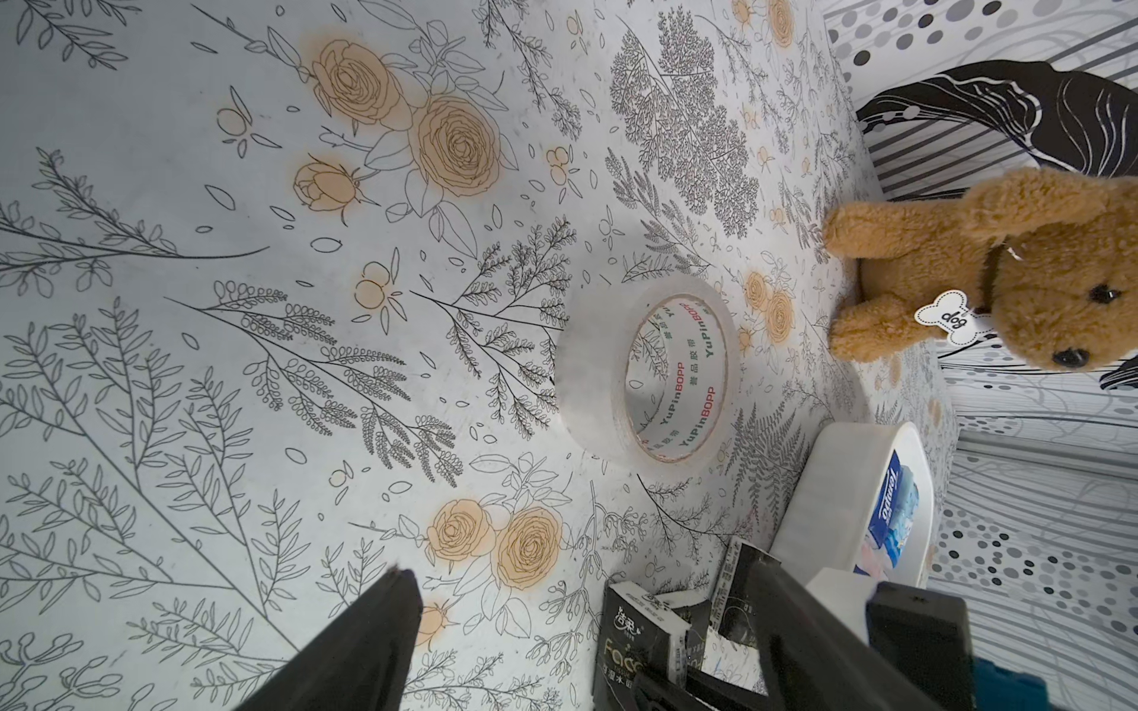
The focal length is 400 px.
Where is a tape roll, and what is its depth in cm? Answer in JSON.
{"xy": [646, 391], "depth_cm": 25.0}
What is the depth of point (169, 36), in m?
0.122
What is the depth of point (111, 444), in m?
0.119
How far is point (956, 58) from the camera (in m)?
0.350
